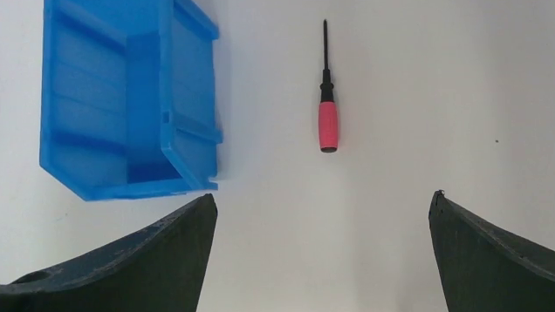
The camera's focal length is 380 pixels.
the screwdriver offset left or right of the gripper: Right by 0.003 metres
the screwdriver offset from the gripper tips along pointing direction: 0.226 metres
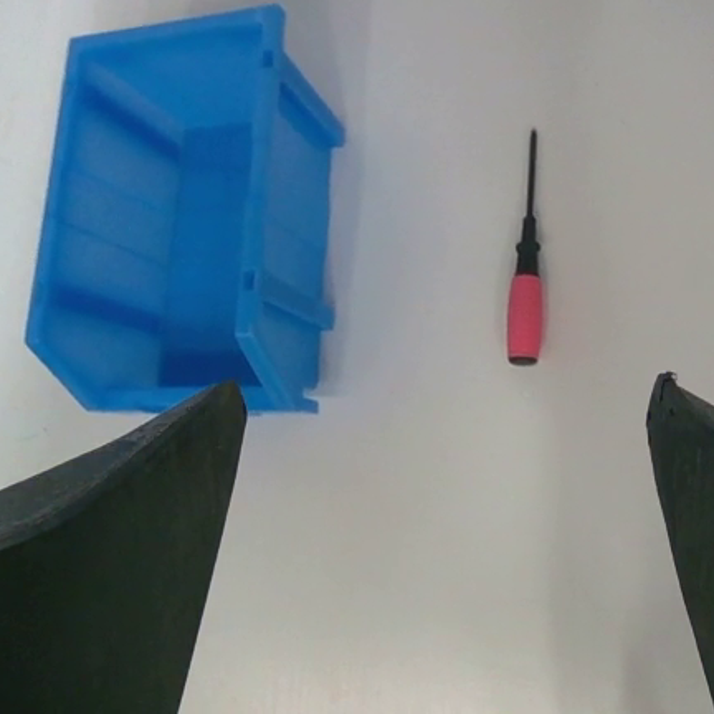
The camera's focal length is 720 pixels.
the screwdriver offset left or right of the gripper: Right by 0.048 metres
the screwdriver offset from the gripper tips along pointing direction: 0.214 metres
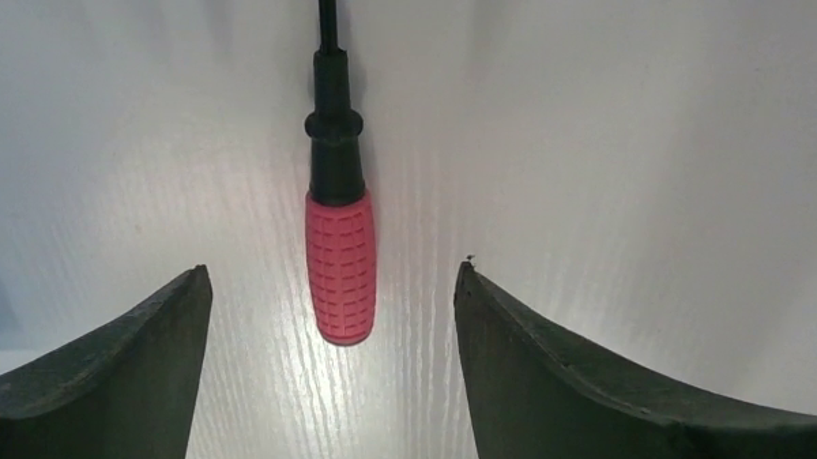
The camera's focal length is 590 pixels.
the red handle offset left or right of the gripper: Right by 0.002 metres
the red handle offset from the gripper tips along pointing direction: 0.024 metres
